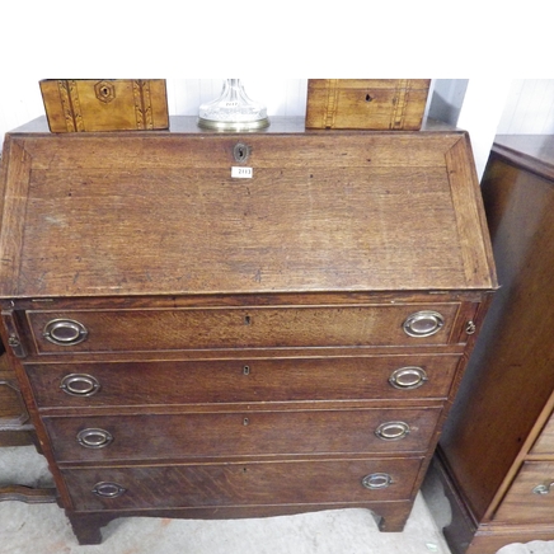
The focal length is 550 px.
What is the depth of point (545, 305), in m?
1.095
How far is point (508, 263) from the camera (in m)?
1.204
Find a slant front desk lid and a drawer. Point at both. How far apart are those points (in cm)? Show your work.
Slant front desk lid: at (238, 212), depth ≈ 104.7 cm
Drawer: at (240, 329), depth ≈ 105.3 cm
Gap in the image plane ≈ 22.2 cm
Depth gap = 105.3 - 104.7 = 0.6 cm
Total distance = √(gap in the image plane² + depth gap²) = √(22.2² + 0.6²) = 22.2 cm
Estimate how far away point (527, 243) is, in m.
1.133
